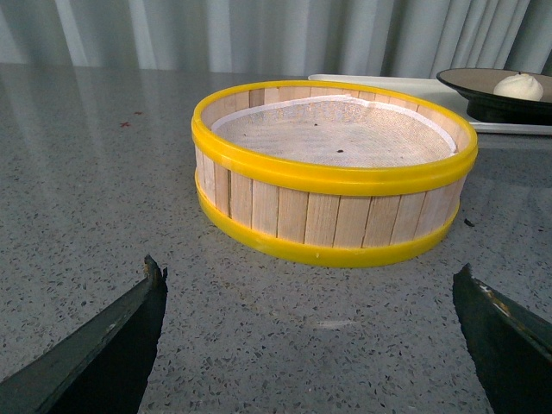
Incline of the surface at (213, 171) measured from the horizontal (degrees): 87°
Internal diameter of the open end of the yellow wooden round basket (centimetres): 22 centimeters
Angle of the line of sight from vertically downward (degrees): 58°
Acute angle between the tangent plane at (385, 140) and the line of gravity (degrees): 84°
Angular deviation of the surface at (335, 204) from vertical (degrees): 2°
